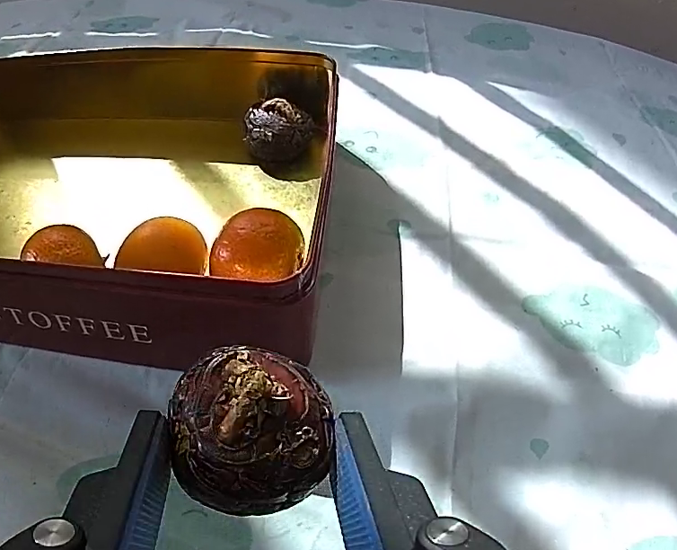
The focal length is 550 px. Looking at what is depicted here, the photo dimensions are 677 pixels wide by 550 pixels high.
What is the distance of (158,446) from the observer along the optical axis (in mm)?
101

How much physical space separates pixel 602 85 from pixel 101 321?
426 mm

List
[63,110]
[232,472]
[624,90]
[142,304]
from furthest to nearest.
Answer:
[624,90], [63,110], [142,304], [232,472]

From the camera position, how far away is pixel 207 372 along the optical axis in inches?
4.46

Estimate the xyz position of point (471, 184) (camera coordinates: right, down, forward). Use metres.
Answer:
(0.074, -0.049, 0.294)

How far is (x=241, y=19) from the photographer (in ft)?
1.460

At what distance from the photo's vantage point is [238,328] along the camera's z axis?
17.9cm

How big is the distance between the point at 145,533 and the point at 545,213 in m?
0.257

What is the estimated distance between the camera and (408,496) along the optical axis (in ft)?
0.296

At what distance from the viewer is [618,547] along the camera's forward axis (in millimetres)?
160

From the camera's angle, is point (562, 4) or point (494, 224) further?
point (562, 4)

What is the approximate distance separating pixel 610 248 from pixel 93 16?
484mm

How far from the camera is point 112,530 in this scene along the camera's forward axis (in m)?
0.073

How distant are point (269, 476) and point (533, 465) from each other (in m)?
0.118

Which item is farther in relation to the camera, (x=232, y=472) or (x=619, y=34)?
(x=619, y=34)

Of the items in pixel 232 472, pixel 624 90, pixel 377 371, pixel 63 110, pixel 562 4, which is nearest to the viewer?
pixel 232 472

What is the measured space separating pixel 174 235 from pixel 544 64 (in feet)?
1.208

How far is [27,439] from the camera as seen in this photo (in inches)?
6.68

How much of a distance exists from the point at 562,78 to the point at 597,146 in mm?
102

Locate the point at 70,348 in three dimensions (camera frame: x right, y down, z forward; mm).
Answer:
(-103, 29, 195)

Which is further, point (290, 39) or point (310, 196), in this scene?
point (290, 39)

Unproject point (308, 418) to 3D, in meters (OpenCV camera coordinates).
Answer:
(-0.006, 0.029, 0.110)

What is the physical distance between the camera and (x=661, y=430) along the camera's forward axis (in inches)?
7.63
